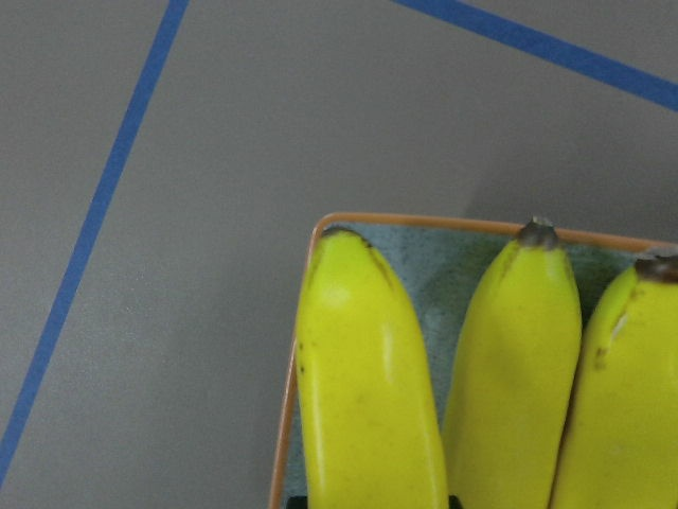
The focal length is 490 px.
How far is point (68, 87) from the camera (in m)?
0.26
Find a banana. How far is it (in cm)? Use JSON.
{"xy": [371, 434], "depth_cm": 11.8}
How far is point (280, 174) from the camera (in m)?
0.24
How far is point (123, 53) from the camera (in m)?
0.25
